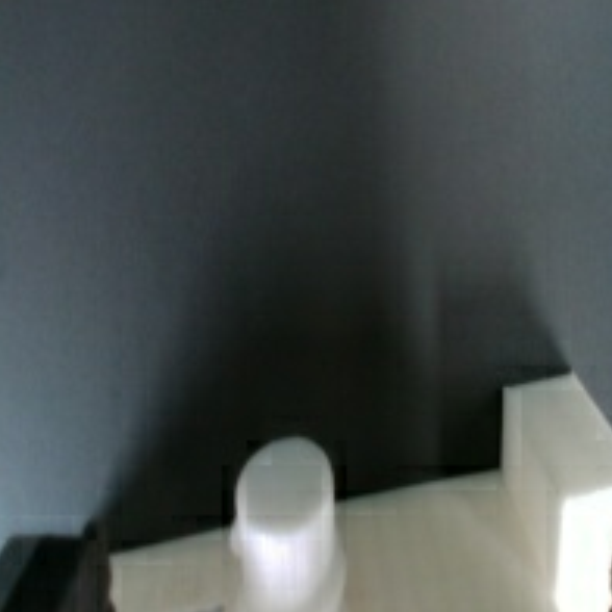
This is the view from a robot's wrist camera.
Prompt: Guess how far the surface at (538, 435) is from the lens. Round it. Write numbers in words.
Response: five inches

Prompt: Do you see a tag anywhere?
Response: no

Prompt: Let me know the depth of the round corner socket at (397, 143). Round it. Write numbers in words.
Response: not in the image

